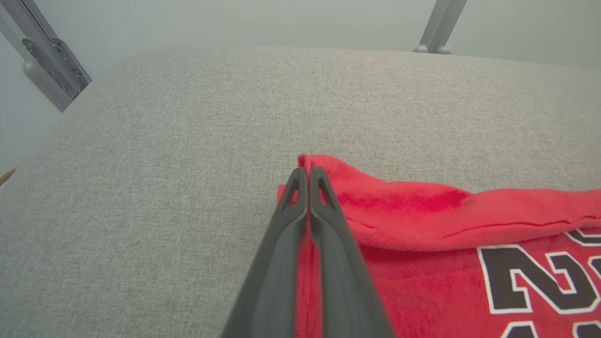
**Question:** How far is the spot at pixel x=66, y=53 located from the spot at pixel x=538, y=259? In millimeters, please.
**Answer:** 1005

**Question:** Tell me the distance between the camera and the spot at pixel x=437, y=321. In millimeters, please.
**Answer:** 150

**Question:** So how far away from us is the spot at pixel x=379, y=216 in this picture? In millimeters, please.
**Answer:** 170

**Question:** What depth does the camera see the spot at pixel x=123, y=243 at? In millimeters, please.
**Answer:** 176

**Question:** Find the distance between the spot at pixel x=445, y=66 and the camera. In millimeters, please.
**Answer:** 326

